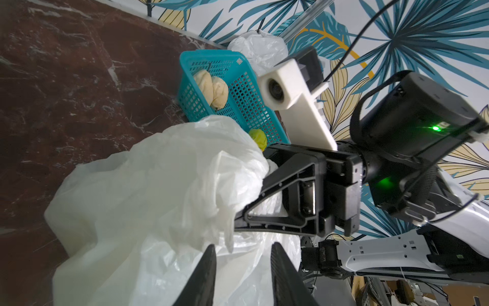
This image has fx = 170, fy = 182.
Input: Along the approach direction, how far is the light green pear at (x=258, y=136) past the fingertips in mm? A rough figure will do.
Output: 418 millimetres
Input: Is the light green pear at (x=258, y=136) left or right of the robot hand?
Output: right
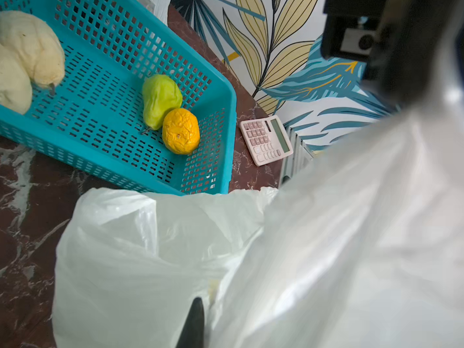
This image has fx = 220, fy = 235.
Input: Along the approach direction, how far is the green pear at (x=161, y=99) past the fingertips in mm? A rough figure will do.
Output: 322 millimetres
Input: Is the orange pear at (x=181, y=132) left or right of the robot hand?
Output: left
